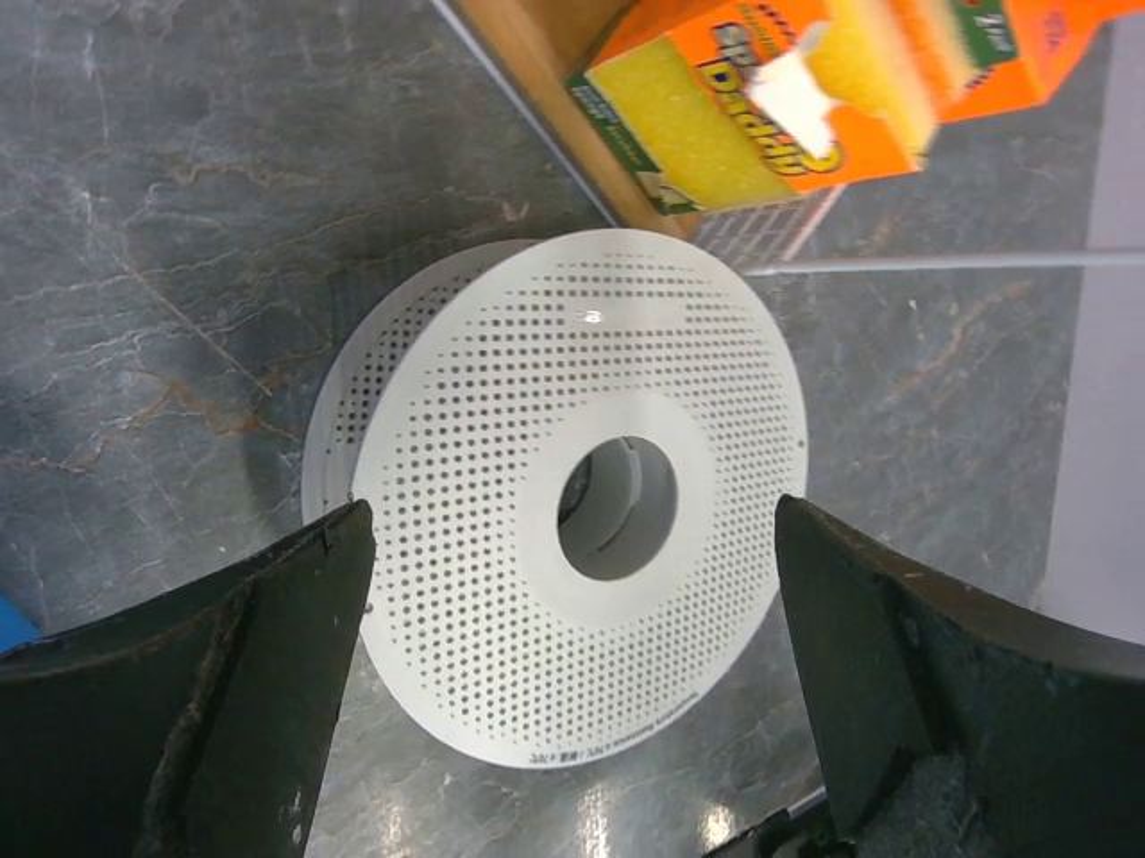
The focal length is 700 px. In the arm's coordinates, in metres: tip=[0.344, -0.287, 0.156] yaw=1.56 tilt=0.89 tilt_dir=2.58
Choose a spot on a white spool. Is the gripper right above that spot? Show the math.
White spool: at (542, 642)
Spot straight below the gripper: (437, 465)
Error right in the picture ~ 0.037 m
Error up in the picture ~ -0.068 m
Picture right, in the arm's axes = (cos(yaw), sin(yaw)) = (cos(1.56), sin(1.56)) = (0.011, 1.000)
Picture up, in the arm's axes = (-sin(yaw), cos(yaw)) = (-1.000, 0.011)
Move = error right * picture right + error up * picture up = 0.037 * (0.011, 1.000) + (-0.068) * (-1.000, 0.011) = (0.068, 0.036) m
Target = tip + move = (0.344, -0.287) + (0.068, 0.036) = (0.412, -0.251) m
Distance to move = sqrt(0.068**2 + 0.036**2) = 0.077 m
Lined up (within 0.02 m)? 0.077 >= 0.02, so no
